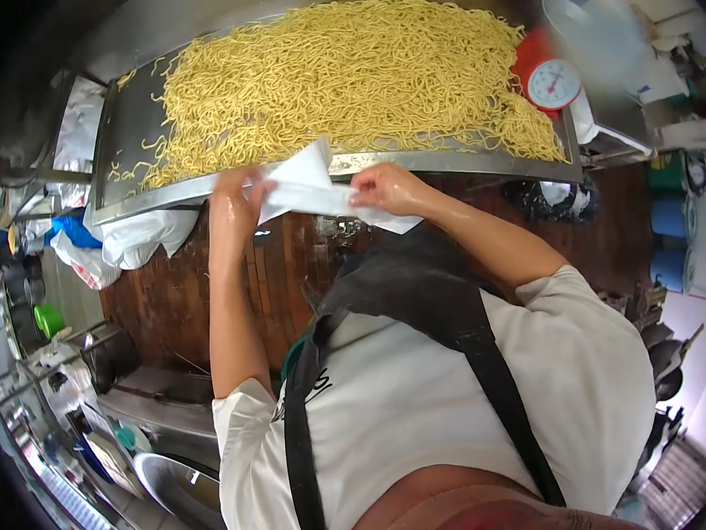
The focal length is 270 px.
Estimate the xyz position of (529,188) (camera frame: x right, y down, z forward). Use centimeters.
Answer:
(90.8, -40.6, 115.8)

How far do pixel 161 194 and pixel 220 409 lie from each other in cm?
66.8

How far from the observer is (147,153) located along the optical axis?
65.6cm

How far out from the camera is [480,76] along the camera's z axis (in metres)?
0.588

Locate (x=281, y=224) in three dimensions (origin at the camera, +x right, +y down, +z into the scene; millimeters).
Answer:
(-415, -230, 1523)

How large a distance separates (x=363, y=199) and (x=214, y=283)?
252mm

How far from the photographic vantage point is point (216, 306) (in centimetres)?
34.9

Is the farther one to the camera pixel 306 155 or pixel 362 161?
pixel 362 161

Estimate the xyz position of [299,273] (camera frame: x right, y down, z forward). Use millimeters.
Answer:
(-300, 49, 1501)

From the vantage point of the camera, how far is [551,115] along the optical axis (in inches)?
24.47

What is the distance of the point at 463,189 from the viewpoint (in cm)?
145.6

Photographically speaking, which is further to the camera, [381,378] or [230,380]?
[230,380]

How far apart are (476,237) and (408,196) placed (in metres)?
0.111

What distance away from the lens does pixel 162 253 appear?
1520mm

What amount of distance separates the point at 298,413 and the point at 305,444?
3.5cm

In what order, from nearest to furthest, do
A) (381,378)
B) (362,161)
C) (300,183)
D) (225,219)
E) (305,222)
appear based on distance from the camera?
(381,378)
(225,219)
(300,183)
(362,161)
(305,222)

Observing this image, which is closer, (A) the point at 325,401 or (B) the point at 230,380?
(A) the point at 325,401

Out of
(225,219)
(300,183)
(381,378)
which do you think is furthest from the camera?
(300,183)

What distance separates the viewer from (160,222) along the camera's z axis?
1202mm

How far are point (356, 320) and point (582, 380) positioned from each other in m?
0.234

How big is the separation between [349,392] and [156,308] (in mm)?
1983

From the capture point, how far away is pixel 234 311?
13.73 inches

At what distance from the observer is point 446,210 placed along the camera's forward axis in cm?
35.3
